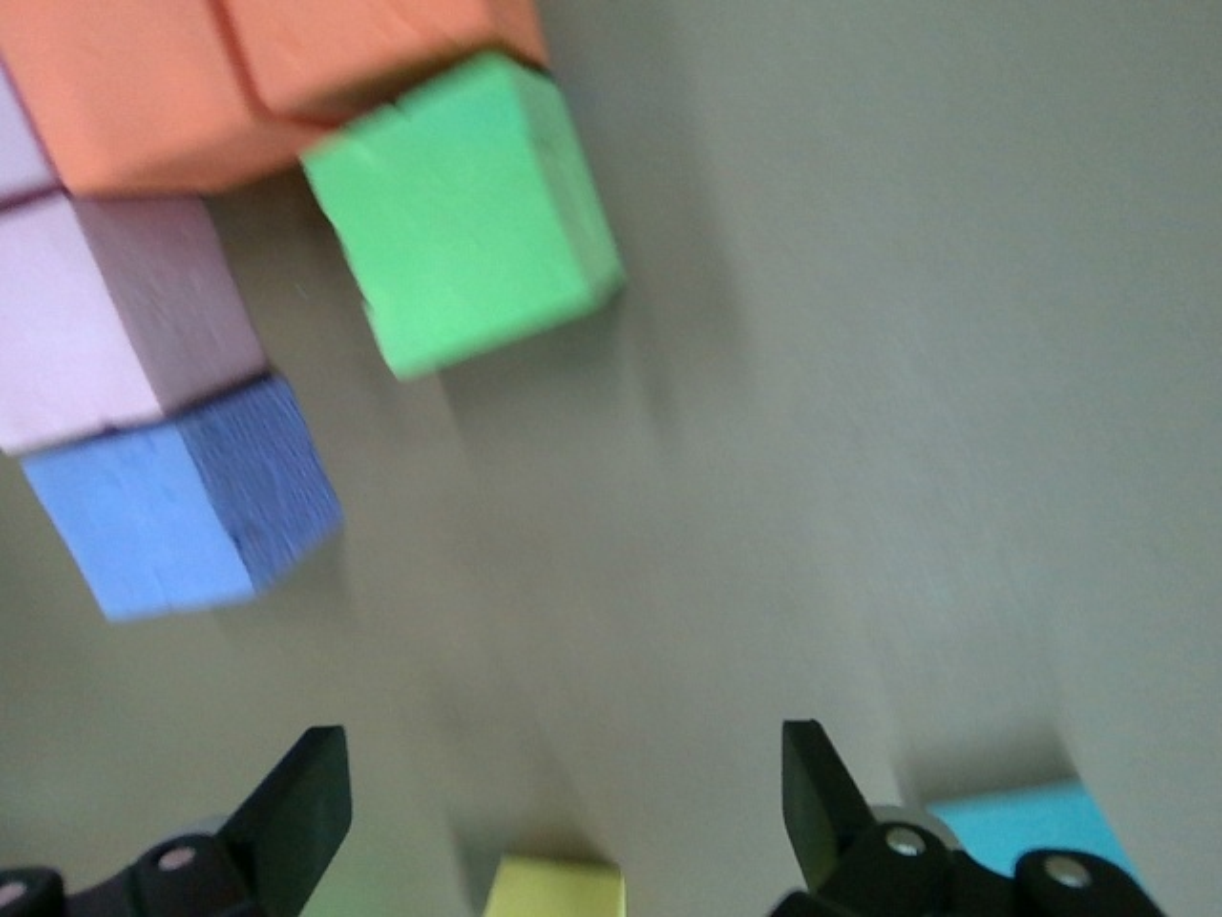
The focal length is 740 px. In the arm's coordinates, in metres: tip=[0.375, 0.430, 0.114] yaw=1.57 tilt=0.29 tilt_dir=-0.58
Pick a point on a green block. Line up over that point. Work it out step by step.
Green block: pixel (466, 211)
Spot straight below the gripper: (633, 513)
Gap right in the image ~ -0.033 m
Gap up in the image ~ 0.108 m
Image right, in the arm's axes = (cos(yaw), sin(yaw)) = (cos(1.57), sin(1.57)) = (0.001, 1.000)
Image up, in the arm's axes = (-sin(yaw), cos(yaw)) = (-1.000, 0.001)
Move = gap right * image right + gap up * image up = -0.033 * (0.001, 1.000) + 0.108 * (-1.000, 0.001) = (-0.108, -0.033) m
Target = tip + move = (0.375, 0.430) + (-0.108, -0.033) = (0.267, 0.397) m
Length of the move = sqrt((-0.108)**2 + (-0.033)**2) = 0.113 m
Lined up to begin with (within 0.02 m)? 0.113 >= 0.02, so no
